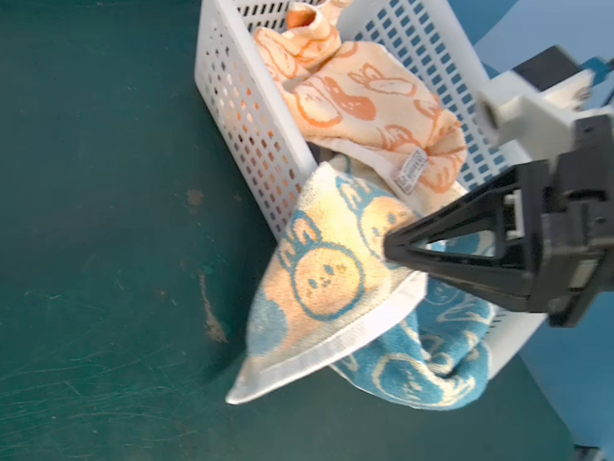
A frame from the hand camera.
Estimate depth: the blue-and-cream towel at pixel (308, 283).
0.272 m
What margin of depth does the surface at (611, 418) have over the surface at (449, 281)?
0.244 m
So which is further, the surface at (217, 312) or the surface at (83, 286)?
the surface at (217, 312)
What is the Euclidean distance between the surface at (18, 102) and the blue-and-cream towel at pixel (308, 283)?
0.233 m
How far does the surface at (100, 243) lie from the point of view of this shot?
0.266 m
